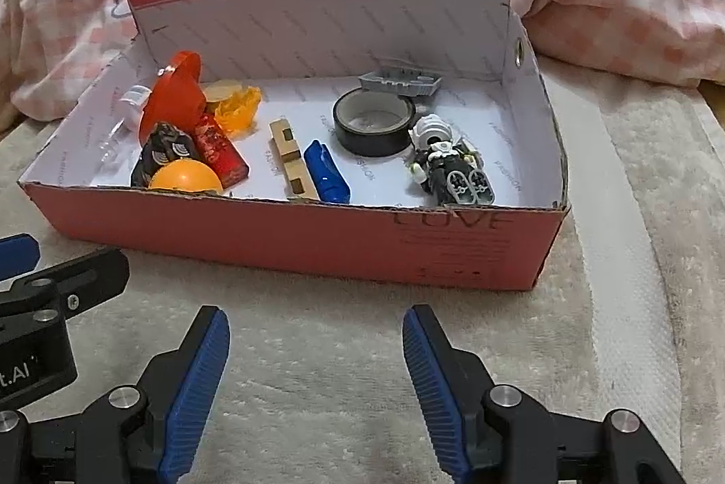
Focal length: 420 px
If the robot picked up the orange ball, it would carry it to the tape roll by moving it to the right in the frame.
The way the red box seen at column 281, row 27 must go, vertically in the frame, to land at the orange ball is down.
